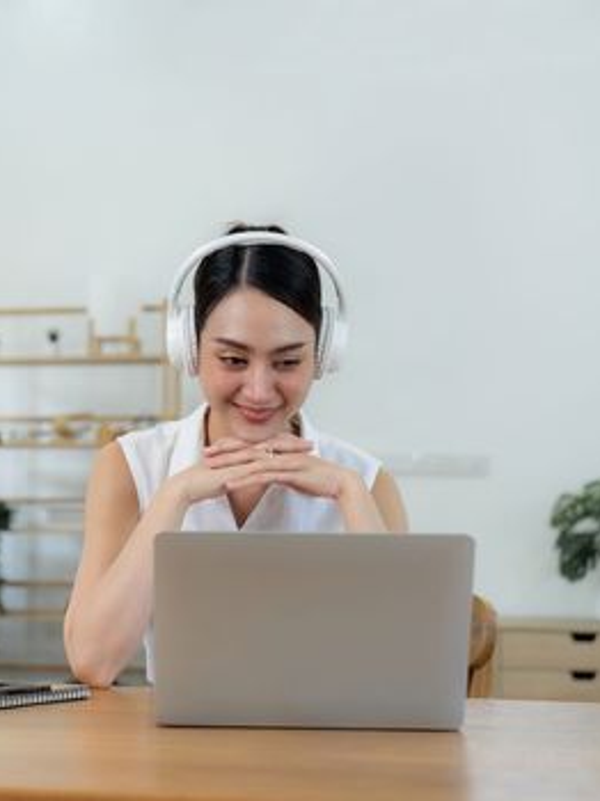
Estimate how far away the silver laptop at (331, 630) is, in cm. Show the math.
Endpoints: (150, 630), (469, 632)
Physical size ≈ 33.3 cm
Size in the image = √((469 - 150)² + (632 - 630)²) = 319 px
Focal length ≈ 1670 px
Distance from the camera = focal length · physical size / size in the image = 1670 · 33.3 / 319 = 174.3 cm
